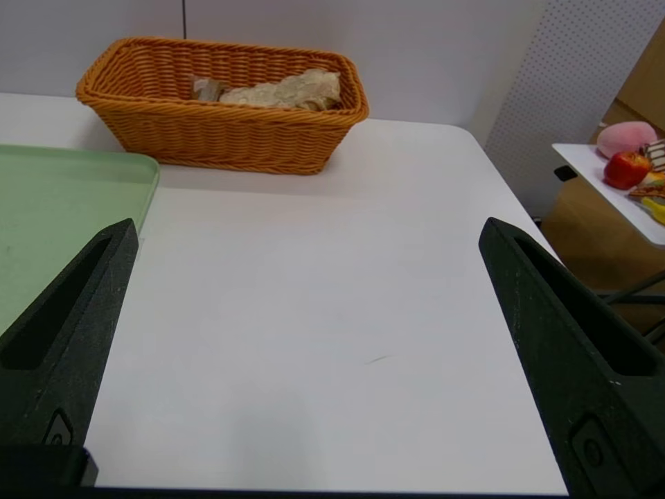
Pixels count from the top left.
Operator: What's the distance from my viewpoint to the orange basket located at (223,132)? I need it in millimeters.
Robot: 451
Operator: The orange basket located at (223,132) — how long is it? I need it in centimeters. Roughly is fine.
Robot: 28
